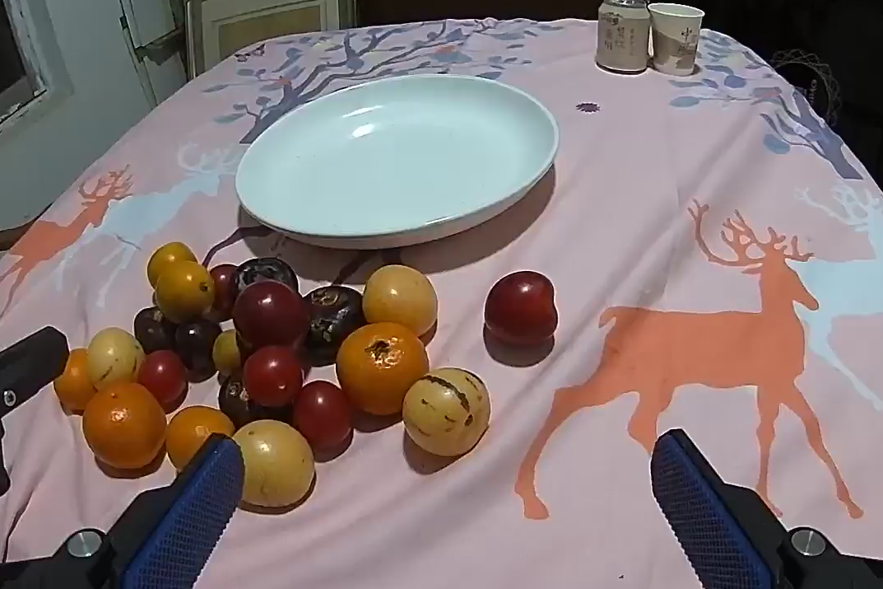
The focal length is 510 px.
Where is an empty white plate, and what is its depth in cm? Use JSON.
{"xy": [398, 159], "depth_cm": 41.5}
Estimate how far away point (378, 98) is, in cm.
47.2
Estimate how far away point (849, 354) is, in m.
0.232
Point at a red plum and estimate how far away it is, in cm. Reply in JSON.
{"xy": [519, 307], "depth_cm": 25.2}
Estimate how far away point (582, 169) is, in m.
0.395
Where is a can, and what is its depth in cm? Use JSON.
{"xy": [622, 34], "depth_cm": 52.2}
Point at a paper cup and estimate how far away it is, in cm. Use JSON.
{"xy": [676, 38], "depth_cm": 51.4}
